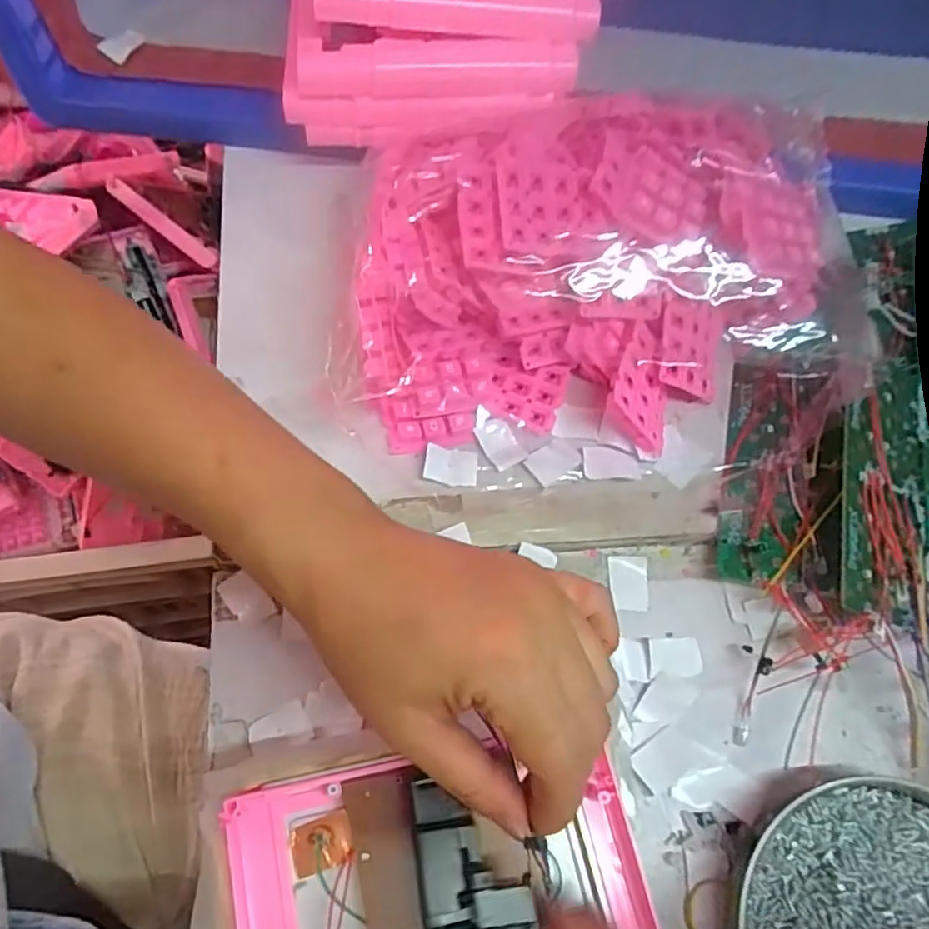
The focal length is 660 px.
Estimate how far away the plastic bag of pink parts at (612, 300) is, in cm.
35.1
